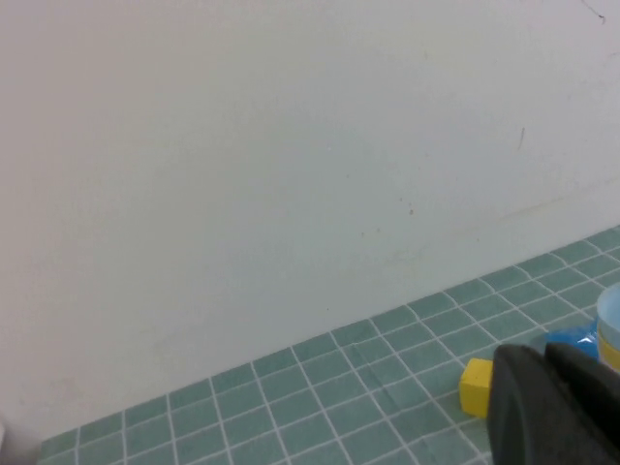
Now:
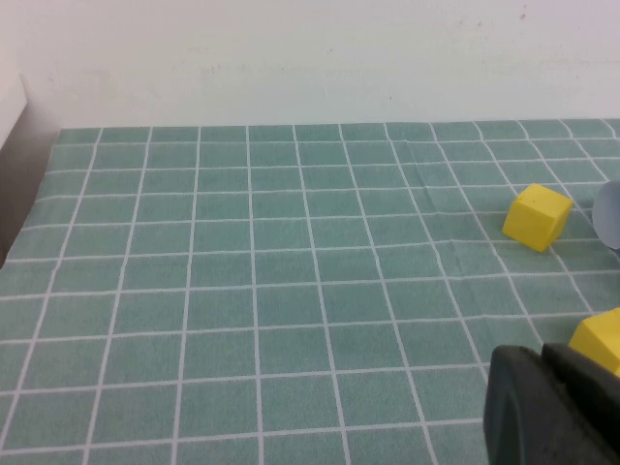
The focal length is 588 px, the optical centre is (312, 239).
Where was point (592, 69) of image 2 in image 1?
[486, 230]
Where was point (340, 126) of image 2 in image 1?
[292, 348]
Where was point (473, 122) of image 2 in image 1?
[405, 305]
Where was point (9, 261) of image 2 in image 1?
out of view
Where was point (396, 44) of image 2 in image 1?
[316, 267]
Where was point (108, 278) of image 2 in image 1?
out of view
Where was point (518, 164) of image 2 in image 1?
[456, 334]
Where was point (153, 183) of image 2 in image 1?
out of view
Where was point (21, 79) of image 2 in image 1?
out of view
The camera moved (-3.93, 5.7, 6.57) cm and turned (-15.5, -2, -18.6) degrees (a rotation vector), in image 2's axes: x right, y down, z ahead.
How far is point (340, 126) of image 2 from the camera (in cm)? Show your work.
Match in image 1: (292, 348)
Lens distortion: small
With the camera's turn undone = (292, 348) rotated by (15.5, 2, 18.6) degrees = (305, 182)
Parallax in y = 182 - 126 = 56 px
Pixels from centre = 182 - 239 = -57 px
Depth = (focal length * move down - pixels from centre * move ahead) / parallax = (588 * 5.7 - (-57) * 6.57) / 56 = (3351.6 - (-374.49)) / 56 = 3726.09 / 56 = 66.5 cm
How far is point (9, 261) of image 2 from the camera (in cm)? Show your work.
Match in image 1: out of view, so can't triangulate
Depth by eye: about 46.9 cm
